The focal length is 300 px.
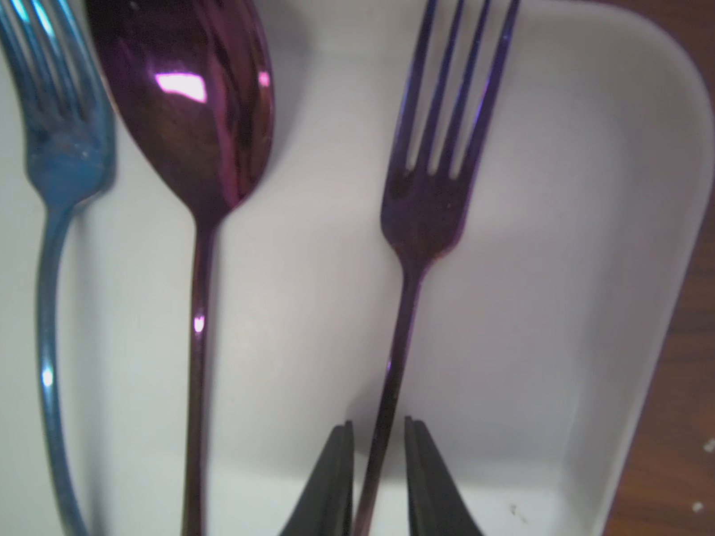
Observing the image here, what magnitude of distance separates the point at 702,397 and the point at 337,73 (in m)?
0.149

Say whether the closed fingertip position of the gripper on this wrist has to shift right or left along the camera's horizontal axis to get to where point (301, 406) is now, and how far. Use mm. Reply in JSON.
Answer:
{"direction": "left", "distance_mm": 20}

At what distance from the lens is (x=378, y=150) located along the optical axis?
3.32 inches

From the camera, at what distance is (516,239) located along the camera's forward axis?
8.9 cm

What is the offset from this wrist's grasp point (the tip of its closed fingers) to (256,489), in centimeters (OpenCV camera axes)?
(-3.8, 2.3, 1.3)

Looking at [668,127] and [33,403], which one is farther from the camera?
[33,403]

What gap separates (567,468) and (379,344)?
0.248ft

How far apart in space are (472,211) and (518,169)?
0.016m

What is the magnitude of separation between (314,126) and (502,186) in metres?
0.055

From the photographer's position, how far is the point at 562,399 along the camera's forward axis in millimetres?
97

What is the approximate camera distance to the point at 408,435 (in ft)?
0.287

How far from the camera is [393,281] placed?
0.092 meters

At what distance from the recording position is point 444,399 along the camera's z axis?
0.099 m

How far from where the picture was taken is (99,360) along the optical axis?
0.100 metres

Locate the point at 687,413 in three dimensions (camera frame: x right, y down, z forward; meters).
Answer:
(0.110, 0.046, 0.099)

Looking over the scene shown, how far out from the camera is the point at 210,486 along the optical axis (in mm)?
107

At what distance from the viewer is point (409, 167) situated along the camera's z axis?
0.082 meters

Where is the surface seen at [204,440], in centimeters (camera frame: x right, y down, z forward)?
(-5.3, 5.5, 10.4)

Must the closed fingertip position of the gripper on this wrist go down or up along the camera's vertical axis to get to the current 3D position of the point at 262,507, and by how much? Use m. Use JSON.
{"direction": "down", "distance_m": 0.030}

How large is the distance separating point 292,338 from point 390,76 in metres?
0.076

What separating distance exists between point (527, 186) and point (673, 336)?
67 millimetres

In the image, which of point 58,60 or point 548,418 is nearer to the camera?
point 58,60

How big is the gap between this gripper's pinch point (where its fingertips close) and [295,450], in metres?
0.026

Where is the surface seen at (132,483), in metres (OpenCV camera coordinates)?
(-0.081, 0.073, 0.109)
